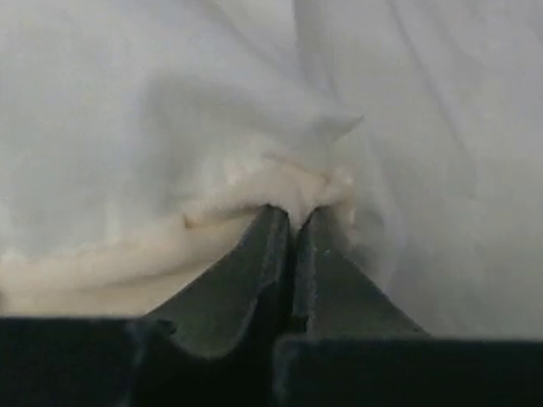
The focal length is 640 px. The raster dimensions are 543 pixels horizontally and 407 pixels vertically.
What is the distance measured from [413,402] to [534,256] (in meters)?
0.188

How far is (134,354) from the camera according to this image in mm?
39

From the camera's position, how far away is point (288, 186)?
6.02 inches

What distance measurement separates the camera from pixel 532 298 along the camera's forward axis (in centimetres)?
20.3

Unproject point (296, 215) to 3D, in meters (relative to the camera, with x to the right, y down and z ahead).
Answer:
(0.005, 0.002, 0.132)

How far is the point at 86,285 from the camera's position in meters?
0.158

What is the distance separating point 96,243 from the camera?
16.0 centimetres

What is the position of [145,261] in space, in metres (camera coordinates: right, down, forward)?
(-0.030, 0.013, 0.156)

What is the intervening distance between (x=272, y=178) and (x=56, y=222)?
2.13 inches

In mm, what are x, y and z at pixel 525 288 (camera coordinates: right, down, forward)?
(82, 28, 203)

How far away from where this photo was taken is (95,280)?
0.157 m

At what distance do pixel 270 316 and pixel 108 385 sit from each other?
0.050 metres

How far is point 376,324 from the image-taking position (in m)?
0.079

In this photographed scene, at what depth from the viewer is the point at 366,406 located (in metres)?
0.032

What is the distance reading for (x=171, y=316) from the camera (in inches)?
3.29

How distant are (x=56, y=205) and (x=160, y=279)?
3.2cm

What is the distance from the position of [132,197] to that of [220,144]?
0.025m
